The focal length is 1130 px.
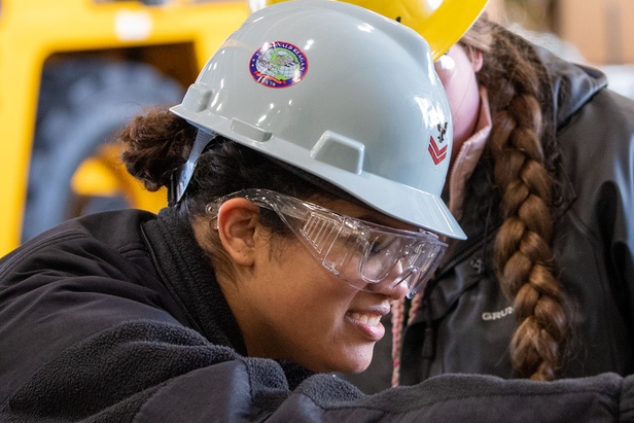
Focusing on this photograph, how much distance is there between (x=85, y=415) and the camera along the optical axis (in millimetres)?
1247

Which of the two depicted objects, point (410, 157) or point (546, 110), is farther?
point (546, 110)

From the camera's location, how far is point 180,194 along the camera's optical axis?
1.63m

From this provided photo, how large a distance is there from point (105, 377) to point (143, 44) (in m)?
5.03

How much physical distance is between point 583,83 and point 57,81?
13.4 ft

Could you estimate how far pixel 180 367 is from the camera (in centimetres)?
126

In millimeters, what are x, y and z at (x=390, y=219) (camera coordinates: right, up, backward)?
(99, -11, -1507)

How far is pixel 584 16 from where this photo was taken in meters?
10.1

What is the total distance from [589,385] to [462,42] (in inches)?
35.7

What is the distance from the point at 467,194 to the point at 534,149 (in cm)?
18

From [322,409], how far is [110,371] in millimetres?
236

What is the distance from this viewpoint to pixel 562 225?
179 cm

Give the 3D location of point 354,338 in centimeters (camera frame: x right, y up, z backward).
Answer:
(5, -17, -156)

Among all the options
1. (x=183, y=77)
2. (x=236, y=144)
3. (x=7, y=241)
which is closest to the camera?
(x=236, y=144)

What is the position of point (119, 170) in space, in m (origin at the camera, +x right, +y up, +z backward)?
(-1.02, 0.21, -5.92)

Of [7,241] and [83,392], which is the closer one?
[83,392]

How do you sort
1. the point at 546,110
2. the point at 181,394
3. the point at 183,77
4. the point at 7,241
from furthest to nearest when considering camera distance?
the point at 183,77 > the point at 7,241 > the point at 546,110 > the point at 181,394

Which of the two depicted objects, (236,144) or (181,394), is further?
(236,144)

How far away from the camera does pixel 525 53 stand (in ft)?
6.38

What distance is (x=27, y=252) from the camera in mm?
1479

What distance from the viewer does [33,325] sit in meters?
1.32

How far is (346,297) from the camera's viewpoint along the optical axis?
1509mm

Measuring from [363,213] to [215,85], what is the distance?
0.28 m
